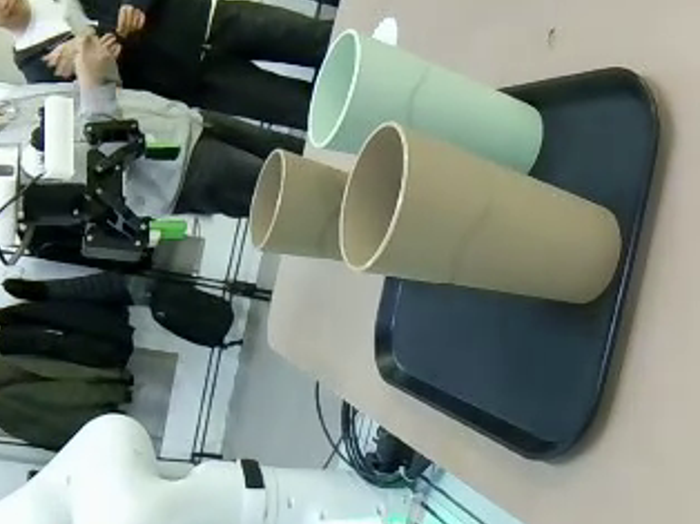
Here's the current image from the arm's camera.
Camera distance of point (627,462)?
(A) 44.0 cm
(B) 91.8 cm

A

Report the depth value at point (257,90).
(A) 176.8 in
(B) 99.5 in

B

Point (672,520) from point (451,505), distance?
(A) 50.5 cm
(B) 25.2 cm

A

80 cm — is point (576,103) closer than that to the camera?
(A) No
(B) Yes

B

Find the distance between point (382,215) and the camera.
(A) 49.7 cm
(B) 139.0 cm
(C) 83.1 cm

A

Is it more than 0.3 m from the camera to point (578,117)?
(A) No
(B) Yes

B

